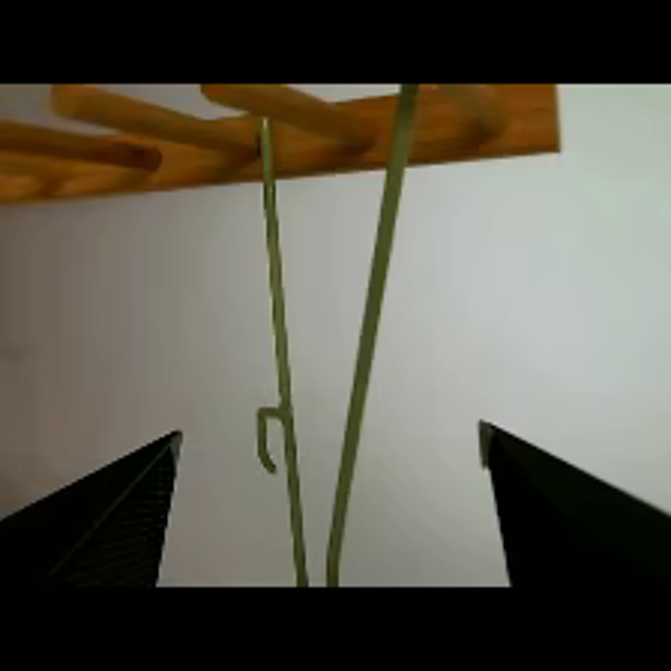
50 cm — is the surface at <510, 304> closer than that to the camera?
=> Yes
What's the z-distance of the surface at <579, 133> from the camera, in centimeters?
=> 21.2 cm
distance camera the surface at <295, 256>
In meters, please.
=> 0.252 m
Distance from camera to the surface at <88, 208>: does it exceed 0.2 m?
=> Yes
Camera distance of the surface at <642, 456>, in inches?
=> 8.6 in
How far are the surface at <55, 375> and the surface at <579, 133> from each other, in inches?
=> 8.7 in
